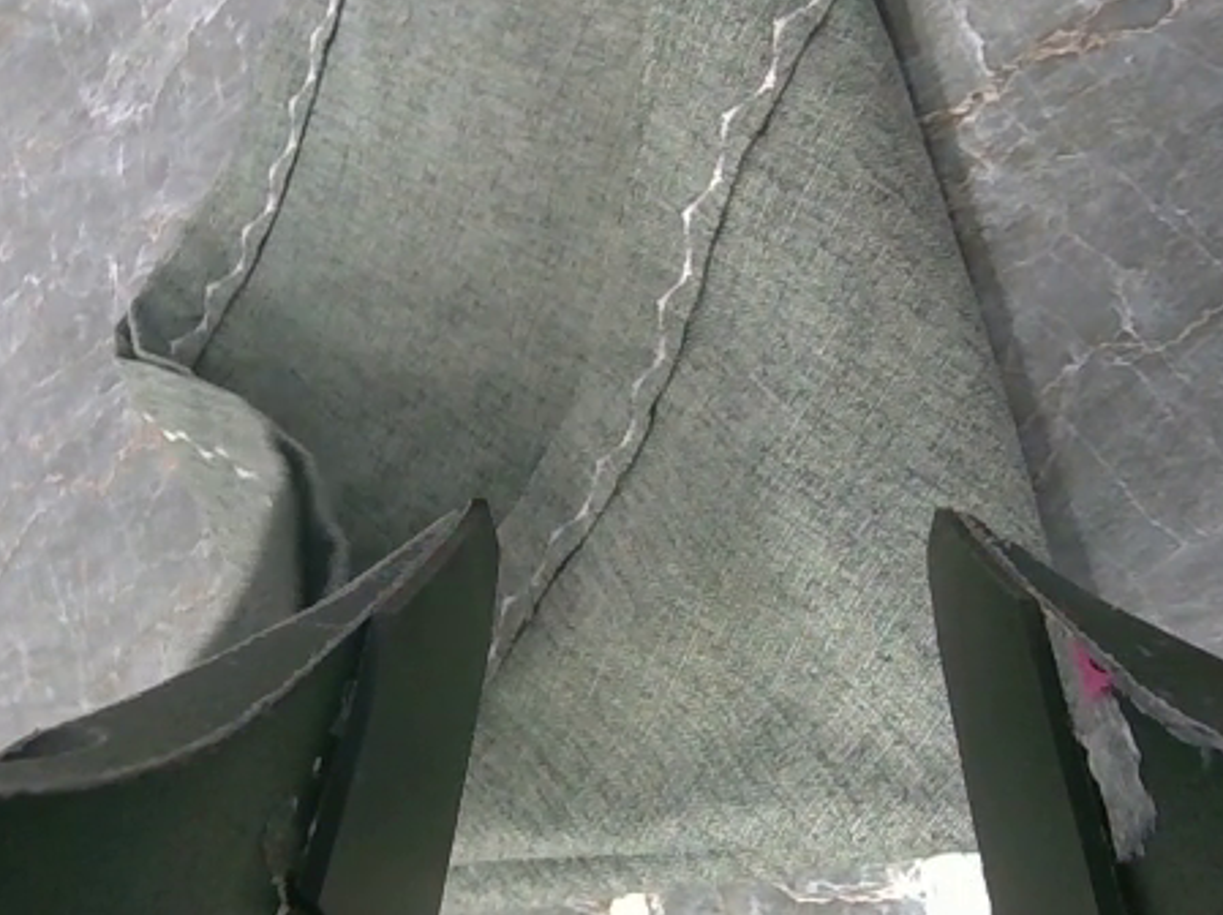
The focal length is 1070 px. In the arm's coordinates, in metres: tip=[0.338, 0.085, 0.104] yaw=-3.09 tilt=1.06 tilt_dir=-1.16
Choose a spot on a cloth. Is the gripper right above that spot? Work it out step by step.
Cloth: at (570, 238)
Going straight down, the gripper lands at: (907, 520)
Offset right in the image ≈ -0.098 m
Offset up in the image ≈ 0.072 m
Image right, in the arm's axes = (cos(yaw), sin(yaw)) = (cos(-3.09), sin(-3.09)) = (-0.999, -0.052)
Image up, in the arm's axes = (-sin(yaw), cos(yaw)) = (0.052, -0.999)
Move = offset right × image right + offset up × image up = -0.098 × (-0.999, -0.052) + 0.072 × (0.052, -0.999) = (0.102, -0.067) m
New position = tip + move = (0.338, 0.085) + (0.102, -0.067) = (0.440, 0.018) m
Distance to move = √(0.102² + (-0.067)²) = 0.122 m
Lined up (within 0.02 m)? 0.122 ≥ 0.02, so no
